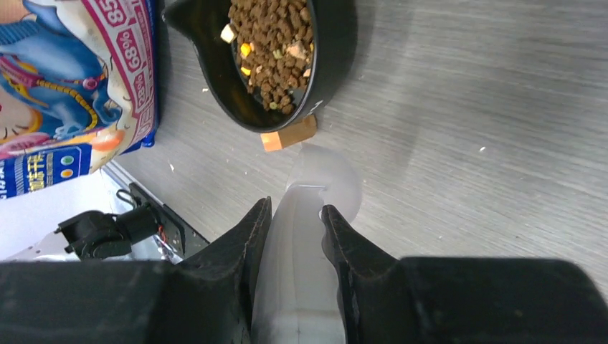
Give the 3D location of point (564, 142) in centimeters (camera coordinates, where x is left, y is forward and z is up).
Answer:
(-13.7, 16.2, 1.6)

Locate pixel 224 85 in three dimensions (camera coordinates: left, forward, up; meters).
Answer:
(0.069, 0.265, 0.075)

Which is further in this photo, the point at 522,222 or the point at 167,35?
the point at 167,35

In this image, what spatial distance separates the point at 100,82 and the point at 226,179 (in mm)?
170

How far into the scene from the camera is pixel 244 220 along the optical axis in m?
0.114

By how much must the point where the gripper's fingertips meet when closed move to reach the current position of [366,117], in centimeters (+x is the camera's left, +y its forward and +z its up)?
(-4.9, 8.5, 5.9)

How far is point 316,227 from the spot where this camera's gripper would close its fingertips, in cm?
3.2

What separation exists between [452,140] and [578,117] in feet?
0.203

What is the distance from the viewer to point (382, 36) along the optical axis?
8.07 inches

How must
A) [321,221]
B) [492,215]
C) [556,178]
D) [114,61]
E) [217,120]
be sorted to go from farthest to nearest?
[217,120]
[114,61]
[492,215]
[556,178]
[321,221]

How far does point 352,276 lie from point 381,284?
0.064 ft

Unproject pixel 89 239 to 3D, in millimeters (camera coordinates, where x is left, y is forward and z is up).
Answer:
(349, 497, -108)

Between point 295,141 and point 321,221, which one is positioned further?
point 295,141

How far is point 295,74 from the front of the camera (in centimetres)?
22.6

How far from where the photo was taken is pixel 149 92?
0.374m

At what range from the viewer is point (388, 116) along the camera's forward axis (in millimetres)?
222

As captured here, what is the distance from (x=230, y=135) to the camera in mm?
361

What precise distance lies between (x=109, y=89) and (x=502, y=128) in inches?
13.49

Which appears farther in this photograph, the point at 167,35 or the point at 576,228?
the point at 167,35

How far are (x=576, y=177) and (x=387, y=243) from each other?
0.451 ft

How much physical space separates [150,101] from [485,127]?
1.207 feet

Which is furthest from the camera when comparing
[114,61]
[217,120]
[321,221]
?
[217,120]

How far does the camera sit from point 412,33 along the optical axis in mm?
192

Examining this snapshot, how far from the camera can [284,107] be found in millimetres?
247

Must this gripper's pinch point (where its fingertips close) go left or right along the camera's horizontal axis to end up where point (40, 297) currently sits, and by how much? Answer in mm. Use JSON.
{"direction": "left", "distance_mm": 24}

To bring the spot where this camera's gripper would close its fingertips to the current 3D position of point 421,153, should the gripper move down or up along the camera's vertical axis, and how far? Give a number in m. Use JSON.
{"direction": "up", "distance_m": 0.030}

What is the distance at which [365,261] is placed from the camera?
7.8 centimetres
